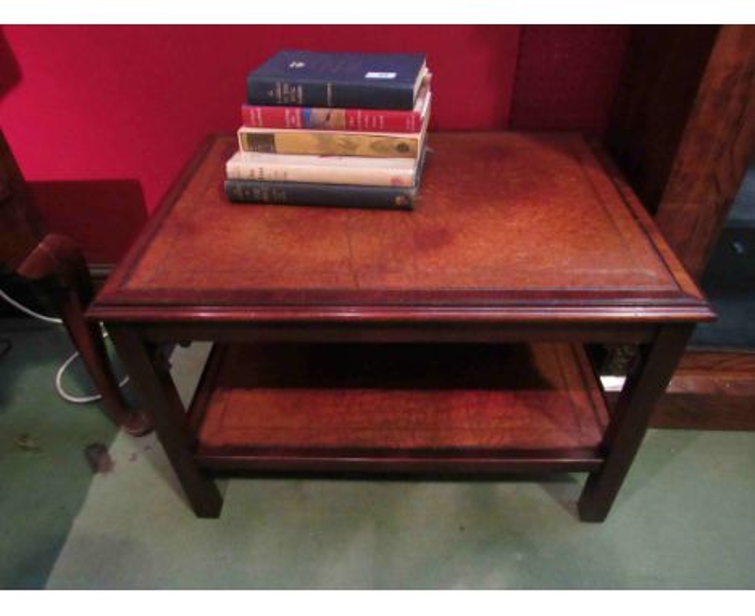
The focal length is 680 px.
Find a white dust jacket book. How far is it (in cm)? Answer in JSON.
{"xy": [321, 170], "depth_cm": 81.8}
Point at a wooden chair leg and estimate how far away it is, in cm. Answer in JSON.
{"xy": [83, 334], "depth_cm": 98.2}
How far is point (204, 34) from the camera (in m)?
0.976
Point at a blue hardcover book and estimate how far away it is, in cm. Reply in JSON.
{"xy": [337, 79], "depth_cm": 78.5}
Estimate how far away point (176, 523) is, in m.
0.992
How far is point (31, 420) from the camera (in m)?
1.143
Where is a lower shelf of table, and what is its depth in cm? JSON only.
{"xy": [400, 408], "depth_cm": 93.7}
